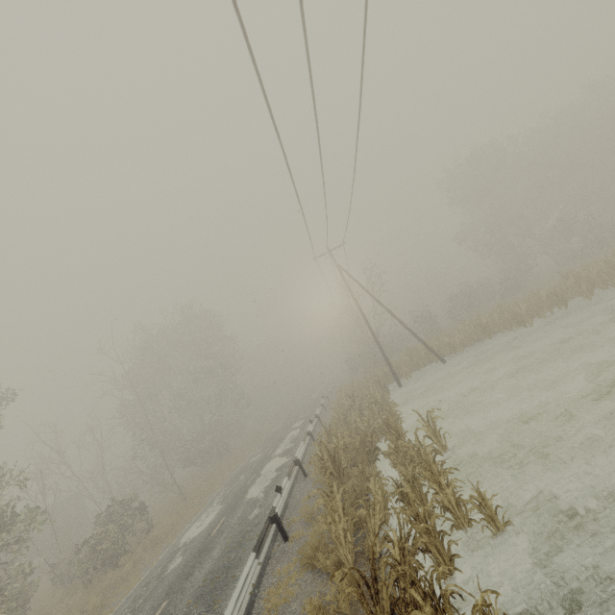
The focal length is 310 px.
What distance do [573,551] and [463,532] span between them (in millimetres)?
1986

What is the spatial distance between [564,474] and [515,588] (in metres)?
3.25

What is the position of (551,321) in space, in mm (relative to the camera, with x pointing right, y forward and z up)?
(14891, 18797, -852)

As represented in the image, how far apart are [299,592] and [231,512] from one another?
9051 mm

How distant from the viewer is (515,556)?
6.01 m

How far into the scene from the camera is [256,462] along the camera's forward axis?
23391 mm

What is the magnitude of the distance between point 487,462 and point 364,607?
21.8ft

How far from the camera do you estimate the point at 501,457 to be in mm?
9250

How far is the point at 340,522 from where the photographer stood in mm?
8055

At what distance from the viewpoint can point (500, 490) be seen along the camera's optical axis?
797 centimetres

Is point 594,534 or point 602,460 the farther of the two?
point 602,460

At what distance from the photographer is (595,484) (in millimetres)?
6590

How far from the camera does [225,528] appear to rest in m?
13.4

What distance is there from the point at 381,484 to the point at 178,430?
2661 centimetres

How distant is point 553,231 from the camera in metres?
31.6

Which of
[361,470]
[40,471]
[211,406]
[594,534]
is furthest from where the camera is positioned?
[211,406]

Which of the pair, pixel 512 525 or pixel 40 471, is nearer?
pixel 512 525

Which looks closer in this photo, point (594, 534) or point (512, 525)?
point (594, 534)

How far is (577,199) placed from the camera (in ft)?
110

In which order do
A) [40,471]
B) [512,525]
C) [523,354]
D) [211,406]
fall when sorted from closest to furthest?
[512,525] < [523,354] < [40,471] < [211,406]
